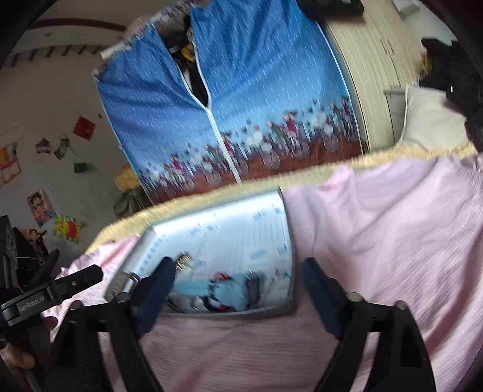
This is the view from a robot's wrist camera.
Please give distance of the watch at (x=224, y=291) from the spot at pixel (x=190, y=131). Tell me briefly. -> approx 100.2 centimetres
Where along the depth axis is the watch at (x=224, y=291), counting from the camera? Answer in a sentence. -> It's about 17.9 centimetres away.
Depth reading at the spot at pixel (x=168, y=206)? Tell me briefly. -> 61.1 centimetres or so.
